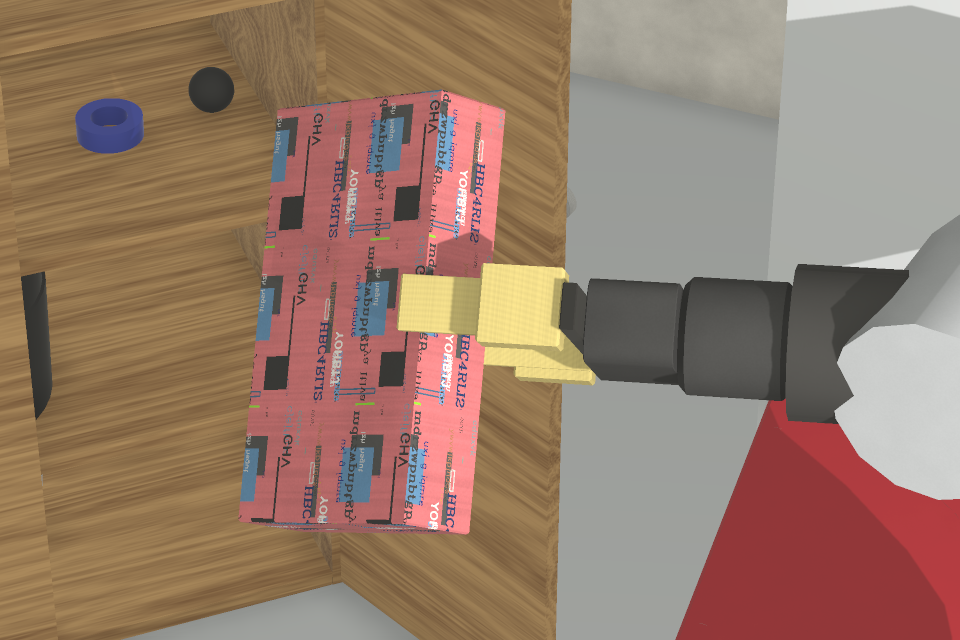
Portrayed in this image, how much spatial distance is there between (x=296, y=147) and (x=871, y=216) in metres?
0.365

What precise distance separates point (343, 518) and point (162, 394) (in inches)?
60.33

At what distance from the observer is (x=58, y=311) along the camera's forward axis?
9.406 ft

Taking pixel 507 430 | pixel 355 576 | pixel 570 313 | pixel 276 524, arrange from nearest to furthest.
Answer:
pixel 570 313 → pixel 276 524 → pixel 507 430 → pixel 355 576

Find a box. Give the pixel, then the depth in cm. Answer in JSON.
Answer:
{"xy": [332, 314], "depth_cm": 127.8}

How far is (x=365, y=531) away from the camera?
1289 millimetres

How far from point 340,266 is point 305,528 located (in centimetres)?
11.1

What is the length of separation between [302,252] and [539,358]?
10.9 centimetres

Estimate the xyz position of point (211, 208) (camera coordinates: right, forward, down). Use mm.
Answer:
(-224, 2632, -93)

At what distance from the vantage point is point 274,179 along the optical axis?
4.314ft

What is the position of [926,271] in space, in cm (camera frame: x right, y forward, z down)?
(17.4, 123.4, -1.9)

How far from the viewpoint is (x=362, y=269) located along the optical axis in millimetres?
1270

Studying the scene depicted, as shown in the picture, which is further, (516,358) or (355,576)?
(355,576)

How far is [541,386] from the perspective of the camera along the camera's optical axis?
2531 mm

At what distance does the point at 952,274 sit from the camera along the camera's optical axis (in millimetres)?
1222

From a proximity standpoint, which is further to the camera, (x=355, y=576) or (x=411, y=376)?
(x=355, y=576)

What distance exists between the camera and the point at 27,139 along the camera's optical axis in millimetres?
2714

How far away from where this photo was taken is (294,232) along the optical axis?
1.301m
